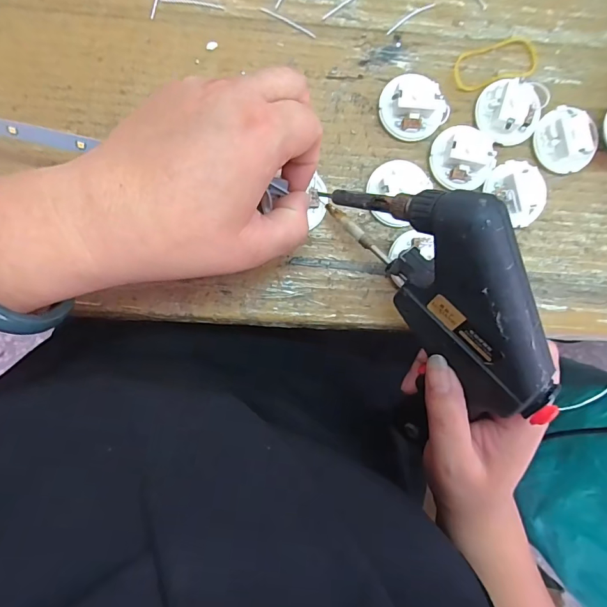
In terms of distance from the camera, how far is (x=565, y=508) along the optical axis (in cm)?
58.9

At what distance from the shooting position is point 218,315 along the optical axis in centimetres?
25.1

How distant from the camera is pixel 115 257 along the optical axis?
0.16 metres

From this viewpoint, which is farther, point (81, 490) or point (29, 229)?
point (29, 229)

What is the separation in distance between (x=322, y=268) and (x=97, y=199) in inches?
5.21

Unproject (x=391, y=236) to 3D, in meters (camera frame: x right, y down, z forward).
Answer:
(0.054, -0.041, 0.254)

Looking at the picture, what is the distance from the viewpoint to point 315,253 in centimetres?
25.3

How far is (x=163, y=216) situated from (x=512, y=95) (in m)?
0.21

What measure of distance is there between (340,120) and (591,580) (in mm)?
660

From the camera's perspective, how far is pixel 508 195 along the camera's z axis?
247mm

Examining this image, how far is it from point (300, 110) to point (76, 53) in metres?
0.15

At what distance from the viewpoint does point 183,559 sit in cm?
12.9

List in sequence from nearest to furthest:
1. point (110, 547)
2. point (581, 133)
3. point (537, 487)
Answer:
1. point (110, 547)
2. point (581, 133)
3. point (537, 487)

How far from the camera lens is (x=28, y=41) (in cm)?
24.0

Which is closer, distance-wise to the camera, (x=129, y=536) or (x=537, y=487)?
(x=129, y=536)

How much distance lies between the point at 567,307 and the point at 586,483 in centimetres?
45.5

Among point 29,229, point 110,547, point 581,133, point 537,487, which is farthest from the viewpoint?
point 537,487

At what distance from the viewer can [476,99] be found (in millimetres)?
255

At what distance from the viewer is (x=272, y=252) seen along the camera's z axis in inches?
7.76

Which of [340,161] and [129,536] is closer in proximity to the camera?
[129,536]

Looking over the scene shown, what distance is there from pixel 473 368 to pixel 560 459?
549 millimetres

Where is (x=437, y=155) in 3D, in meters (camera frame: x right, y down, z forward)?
(0.081, -0.090, 0.252)

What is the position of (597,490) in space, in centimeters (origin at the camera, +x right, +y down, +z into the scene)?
(39.2, 24.9, 55.6)
